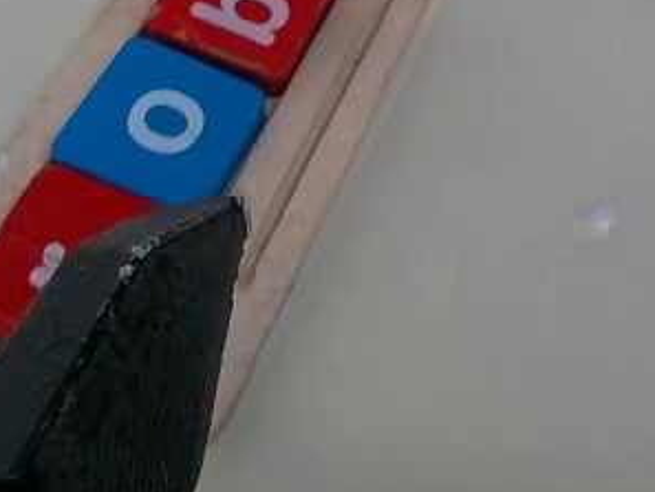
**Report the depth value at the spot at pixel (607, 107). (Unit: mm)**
about 191 millimetres

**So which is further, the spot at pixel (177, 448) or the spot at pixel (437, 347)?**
the spot at pixel (437, 347)

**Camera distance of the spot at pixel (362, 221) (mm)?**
about 178 millimetres

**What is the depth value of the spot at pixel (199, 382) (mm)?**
about 90 millimetres

